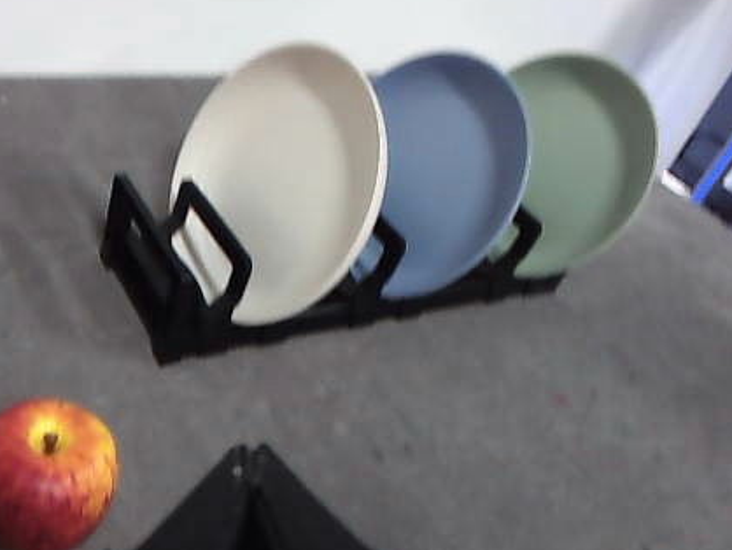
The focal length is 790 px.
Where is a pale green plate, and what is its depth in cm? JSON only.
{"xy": [592, 121], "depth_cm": 67.6}
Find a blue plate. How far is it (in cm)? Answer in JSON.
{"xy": [456, 121], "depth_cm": 62.1}
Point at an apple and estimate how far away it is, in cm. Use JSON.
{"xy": [44, 472], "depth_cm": 37.9}
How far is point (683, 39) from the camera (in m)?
1.334
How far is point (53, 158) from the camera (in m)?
0.693
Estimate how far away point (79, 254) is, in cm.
60.5
